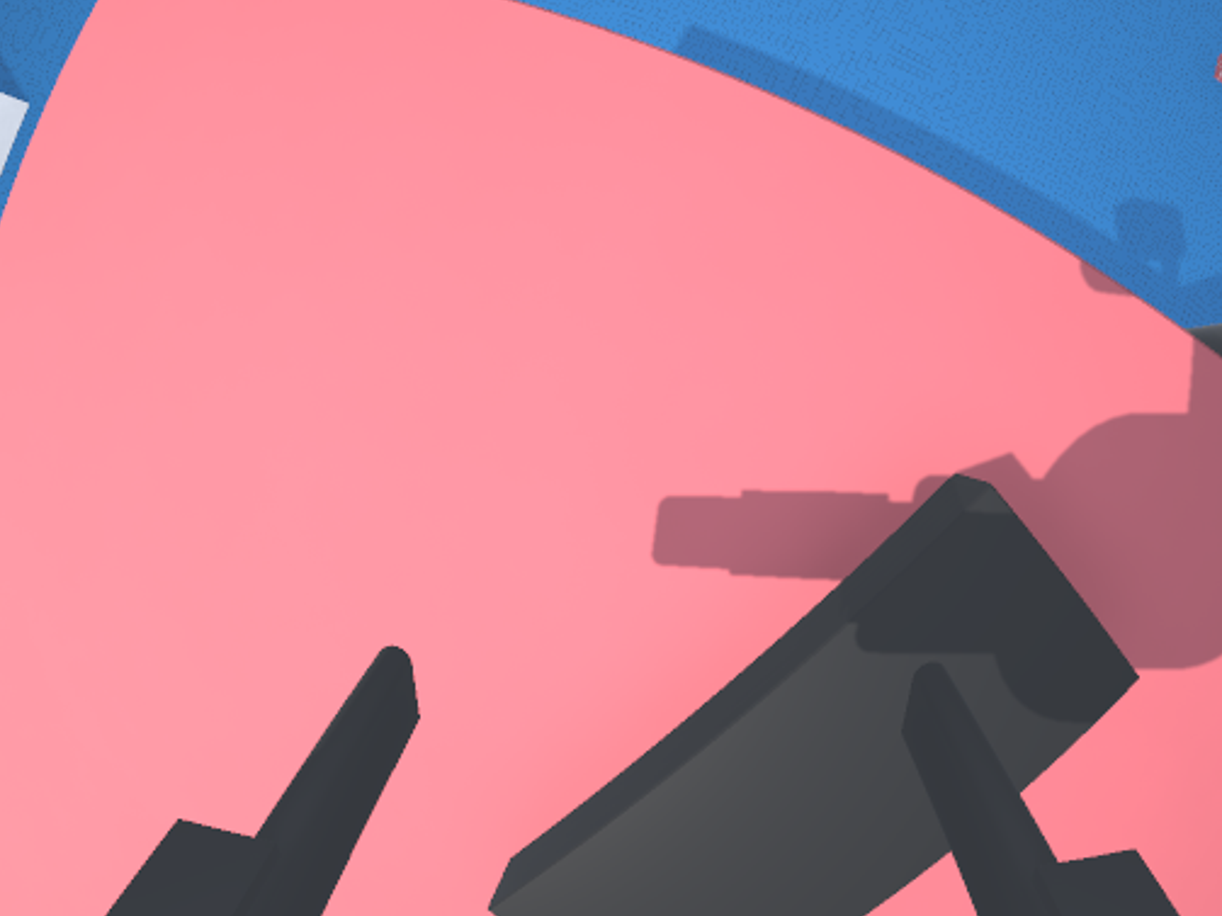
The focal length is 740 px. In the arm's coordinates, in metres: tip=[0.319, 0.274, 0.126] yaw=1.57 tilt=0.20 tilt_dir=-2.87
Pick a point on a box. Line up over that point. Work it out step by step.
Box: pixel (812, 771)
Going straight down, the gripper lands at: (681, 590)
Error right in the image ≈ 0.043 m
Error up in the image ≈ -0.047 m
Image right, in the arm's axes = (cos(yaw), sin(yaw)) = (cos(1.57), sin(1.57)) = (0.001, 1.000)
Image up, in the arm's axes = (-sin(yaw), cos(yaw)) = (-1.000, 0.001)
Move = error right × image right + error up × image up = 0.043 × (0.001, 1.000) + (-0.047) × (-1.000, 0.001) = (0.047, 0.043) m
Target = tip + move = (0.319, 0.274) + (0.047, 0.043) = (0.366, 0.317) m
Length of the move = √(0.047² + 0.043²) = 0.064 m
Already lined up (within 0.02 m)? 0.064 ≥ 0.02, so no
